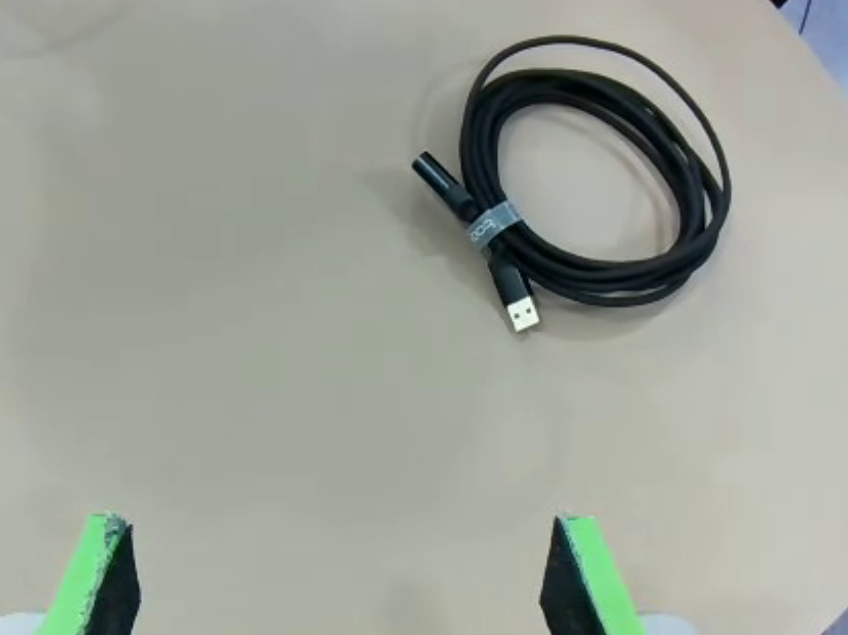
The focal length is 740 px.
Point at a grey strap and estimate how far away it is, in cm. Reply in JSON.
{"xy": [502, 218], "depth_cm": 30.1}
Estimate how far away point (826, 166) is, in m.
0.349
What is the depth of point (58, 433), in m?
0.296
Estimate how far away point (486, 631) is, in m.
0.275
